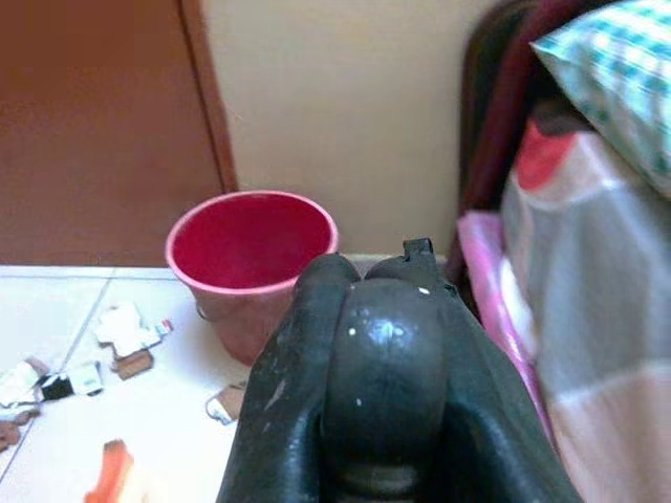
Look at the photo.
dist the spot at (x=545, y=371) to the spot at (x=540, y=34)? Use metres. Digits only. 0.402
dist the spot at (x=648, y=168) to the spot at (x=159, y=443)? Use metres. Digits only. 0.830
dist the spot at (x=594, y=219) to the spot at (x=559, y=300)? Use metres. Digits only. 0.097
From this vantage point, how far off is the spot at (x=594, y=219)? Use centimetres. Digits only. 43.0
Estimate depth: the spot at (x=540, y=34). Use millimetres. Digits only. 524
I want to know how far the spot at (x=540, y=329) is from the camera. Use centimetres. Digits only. 50.3
